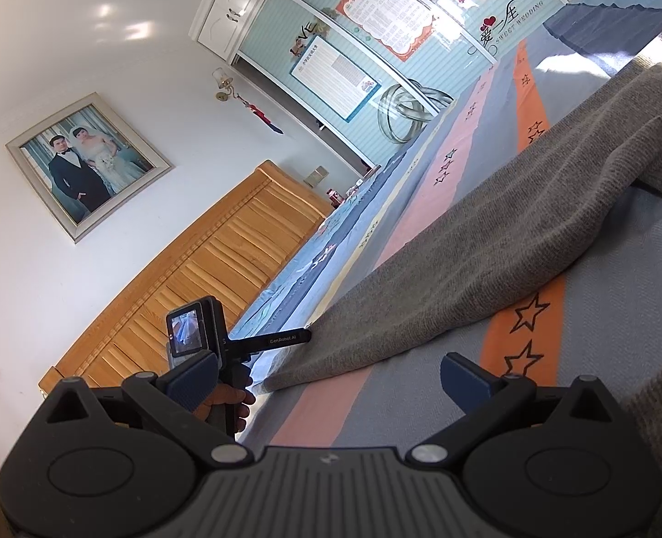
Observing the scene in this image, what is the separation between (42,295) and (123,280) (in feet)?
1.474

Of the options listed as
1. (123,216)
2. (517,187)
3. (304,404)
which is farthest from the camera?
(123,216)

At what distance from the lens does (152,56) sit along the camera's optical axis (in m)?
2.080

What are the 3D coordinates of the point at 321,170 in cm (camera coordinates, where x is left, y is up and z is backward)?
(7.0, 75.8, -254.1)

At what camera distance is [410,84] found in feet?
6.922

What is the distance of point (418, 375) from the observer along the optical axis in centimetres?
21.2

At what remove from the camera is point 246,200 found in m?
1.856

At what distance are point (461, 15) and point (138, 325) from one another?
8.260 ft

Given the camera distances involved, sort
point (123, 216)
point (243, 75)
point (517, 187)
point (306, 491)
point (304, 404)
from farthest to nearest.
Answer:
point (243, 75), point (123, 216), point (304, 404), point (517, 187), point (306, 491)

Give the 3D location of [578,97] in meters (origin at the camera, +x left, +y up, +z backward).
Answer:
(-0.285, 0.200, -0.277)

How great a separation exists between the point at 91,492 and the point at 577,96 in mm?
474

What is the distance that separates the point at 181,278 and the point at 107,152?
996mm

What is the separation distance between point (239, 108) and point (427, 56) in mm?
1437

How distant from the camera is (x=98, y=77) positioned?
68.49 inches

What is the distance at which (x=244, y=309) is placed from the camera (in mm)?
1528

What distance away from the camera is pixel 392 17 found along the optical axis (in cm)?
182.0

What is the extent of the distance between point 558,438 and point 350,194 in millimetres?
2270

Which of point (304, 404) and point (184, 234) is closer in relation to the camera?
point (304, 404)

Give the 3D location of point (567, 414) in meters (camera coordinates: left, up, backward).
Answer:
(-0.055, -0.034, -0.060)

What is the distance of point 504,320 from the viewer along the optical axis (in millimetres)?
176

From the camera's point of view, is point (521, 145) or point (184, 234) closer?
point (521, 145)

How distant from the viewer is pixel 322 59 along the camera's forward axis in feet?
7.316
